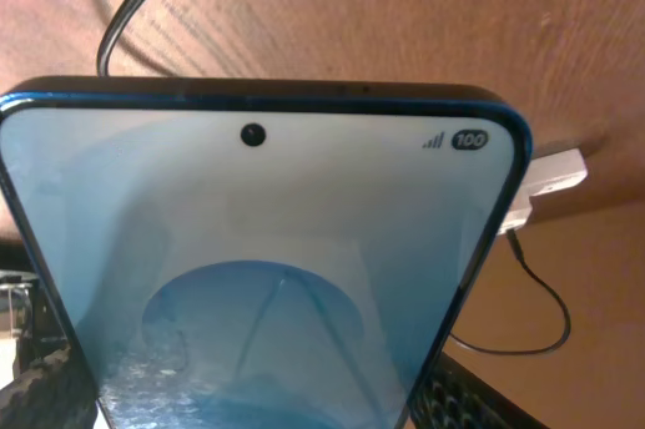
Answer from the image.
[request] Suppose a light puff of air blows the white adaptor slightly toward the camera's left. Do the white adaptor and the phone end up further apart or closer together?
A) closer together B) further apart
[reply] A) closer together
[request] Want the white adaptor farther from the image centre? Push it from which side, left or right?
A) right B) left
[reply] B) left
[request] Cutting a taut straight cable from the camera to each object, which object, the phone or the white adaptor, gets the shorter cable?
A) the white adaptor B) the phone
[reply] B) the phone
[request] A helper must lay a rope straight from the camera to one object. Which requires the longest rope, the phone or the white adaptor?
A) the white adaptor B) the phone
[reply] A) the white adaptor
